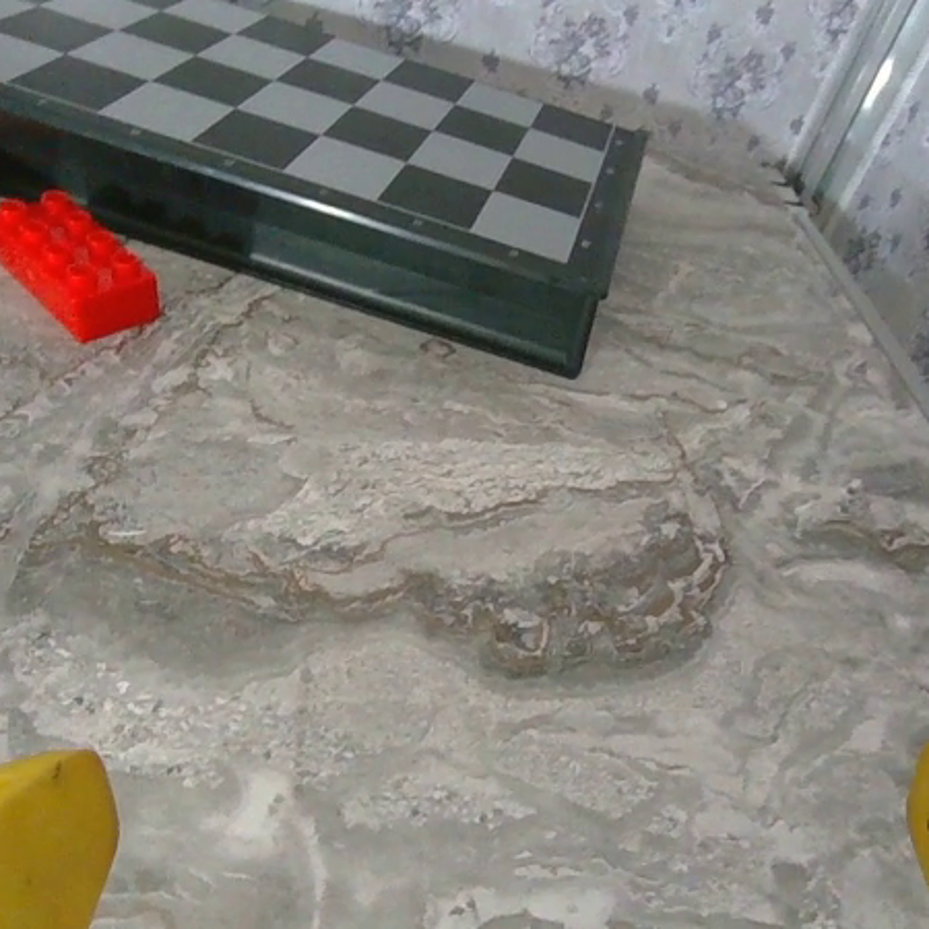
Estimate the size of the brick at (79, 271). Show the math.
Physical size ≈ 6.9 cm
Edges: (6, 199), (137, 327)
Size in the image = √((137 − 6)² + (327 − 199)²) = 183 px
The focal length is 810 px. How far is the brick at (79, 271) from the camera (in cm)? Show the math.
Depth = focal length × physical size ÷ size in the image = 810 × 6.9 ÷ 183 = 30.5 cm
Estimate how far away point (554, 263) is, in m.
0.319
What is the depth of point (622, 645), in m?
0.249
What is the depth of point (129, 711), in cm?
20.1
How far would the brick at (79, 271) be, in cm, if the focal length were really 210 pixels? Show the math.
Depth = focal length × physical size ÷ size in the image = 210 × 6.9 ÷ 183 = 7.9 cm
